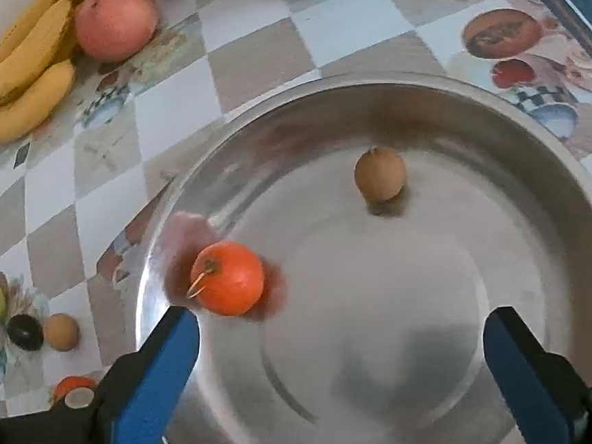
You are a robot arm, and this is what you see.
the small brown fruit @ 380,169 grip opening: 2.5 cm
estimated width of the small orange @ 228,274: 3.6 cm
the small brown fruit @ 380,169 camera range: 19.6 cm
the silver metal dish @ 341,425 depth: 18.1 cm
